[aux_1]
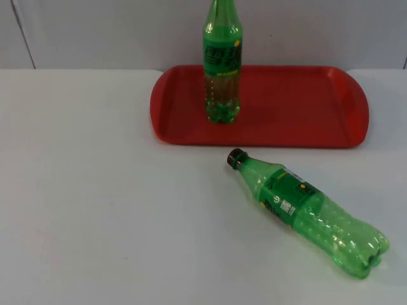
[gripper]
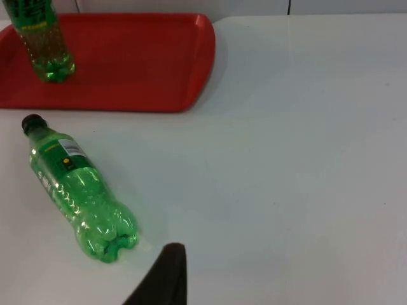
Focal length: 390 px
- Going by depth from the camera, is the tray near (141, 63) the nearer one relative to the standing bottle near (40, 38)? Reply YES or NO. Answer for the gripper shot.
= NO.
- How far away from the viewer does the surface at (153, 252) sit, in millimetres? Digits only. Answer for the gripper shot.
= 429
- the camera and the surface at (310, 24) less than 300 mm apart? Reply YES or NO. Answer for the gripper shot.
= NO.
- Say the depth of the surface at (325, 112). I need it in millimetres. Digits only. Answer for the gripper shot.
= 554
